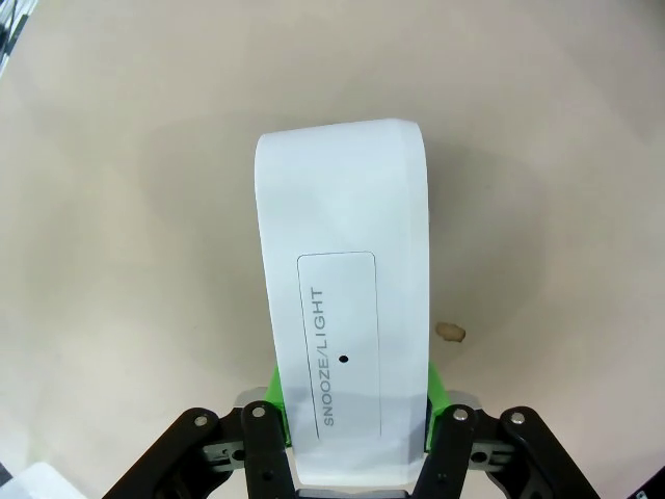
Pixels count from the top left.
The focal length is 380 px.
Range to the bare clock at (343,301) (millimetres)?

99

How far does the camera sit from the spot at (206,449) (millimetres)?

89

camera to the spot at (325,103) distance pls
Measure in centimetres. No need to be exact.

16

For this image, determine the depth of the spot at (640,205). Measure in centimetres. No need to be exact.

15

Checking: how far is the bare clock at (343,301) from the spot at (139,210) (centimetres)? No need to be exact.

15

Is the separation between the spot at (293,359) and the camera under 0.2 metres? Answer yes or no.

Yes.

